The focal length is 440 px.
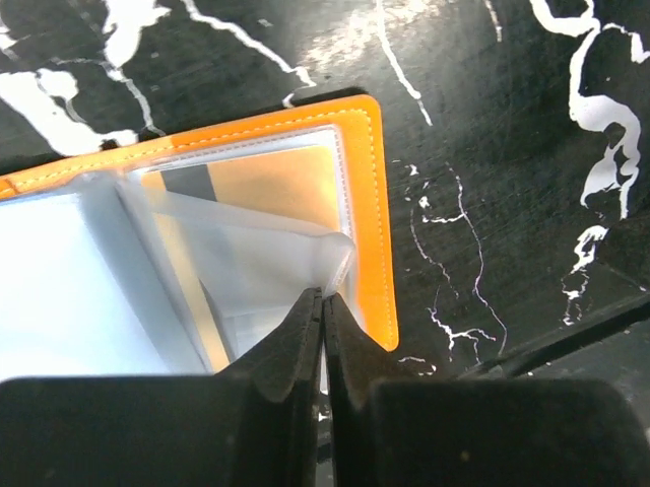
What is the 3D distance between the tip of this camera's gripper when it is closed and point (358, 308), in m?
0.028

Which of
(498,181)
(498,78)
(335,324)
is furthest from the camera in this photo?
(498,181)

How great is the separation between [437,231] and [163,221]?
9.4 cm

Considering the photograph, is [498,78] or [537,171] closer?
[498,78]

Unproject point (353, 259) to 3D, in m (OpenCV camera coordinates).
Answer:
(0.010, 0.006, 0.156)

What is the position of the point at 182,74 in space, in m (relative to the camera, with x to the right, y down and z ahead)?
(-0.037, -0.044, 0.114)

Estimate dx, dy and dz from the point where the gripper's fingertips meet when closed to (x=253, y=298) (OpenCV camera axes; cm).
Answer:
(-2.5, 0.1, 0.9)

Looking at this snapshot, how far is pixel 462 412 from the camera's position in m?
0.032

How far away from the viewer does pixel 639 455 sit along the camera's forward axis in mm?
30

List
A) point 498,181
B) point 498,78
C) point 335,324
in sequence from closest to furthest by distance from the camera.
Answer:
1. point 335,324
2. point 498,78
3. point 498,181

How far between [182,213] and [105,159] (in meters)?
0.026

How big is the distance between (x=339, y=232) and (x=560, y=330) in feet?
0.433

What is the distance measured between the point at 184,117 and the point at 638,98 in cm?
14.5

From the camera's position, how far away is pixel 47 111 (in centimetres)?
11.2

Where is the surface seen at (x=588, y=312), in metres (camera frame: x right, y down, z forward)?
(0.126, 0.033, 0.206)

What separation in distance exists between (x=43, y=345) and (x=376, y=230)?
0.402 ft

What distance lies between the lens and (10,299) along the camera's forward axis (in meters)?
0.139

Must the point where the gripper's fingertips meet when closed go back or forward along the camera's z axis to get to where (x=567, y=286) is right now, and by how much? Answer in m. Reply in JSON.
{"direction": "forward", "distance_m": 0.042}

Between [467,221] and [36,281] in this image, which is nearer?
[36,281]

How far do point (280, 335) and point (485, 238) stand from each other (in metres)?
0.100

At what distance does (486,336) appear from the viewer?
201 mm

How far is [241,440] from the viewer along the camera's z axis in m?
0.034

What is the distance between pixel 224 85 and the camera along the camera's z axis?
4.61 inches

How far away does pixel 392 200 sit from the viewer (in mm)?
148

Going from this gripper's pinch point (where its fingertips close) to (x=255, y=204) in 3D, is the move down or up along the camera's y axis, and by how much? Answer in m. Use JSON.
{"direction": "up", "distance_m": 0.032}

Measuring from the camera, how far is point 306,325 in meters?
0.108
